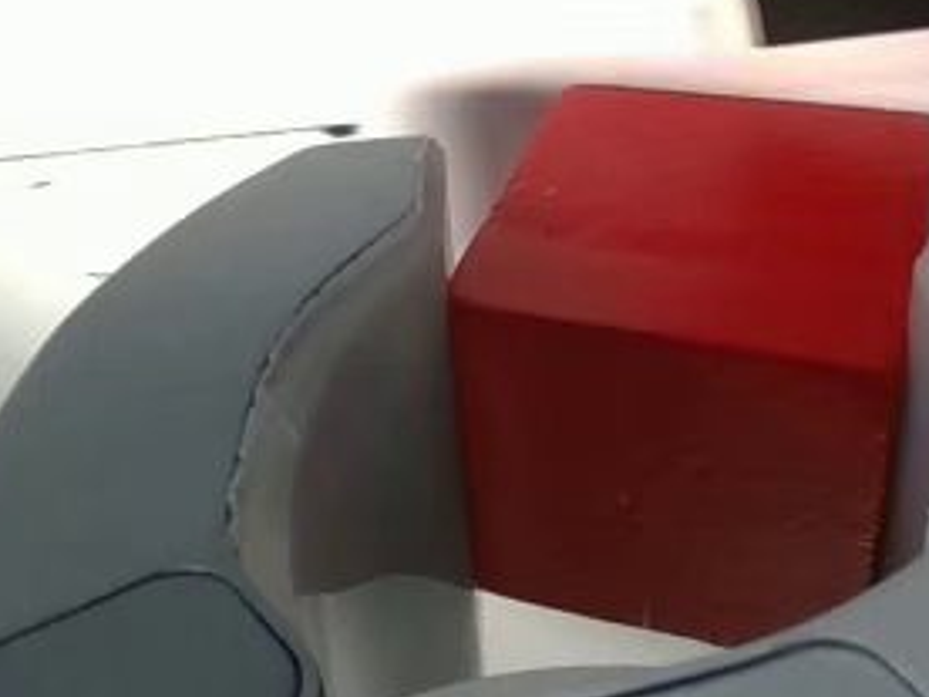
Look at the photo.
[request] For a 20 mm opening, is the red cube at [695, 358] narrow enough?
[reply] No.
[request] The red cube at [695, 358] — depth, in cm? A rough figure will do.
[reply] 11 cm.
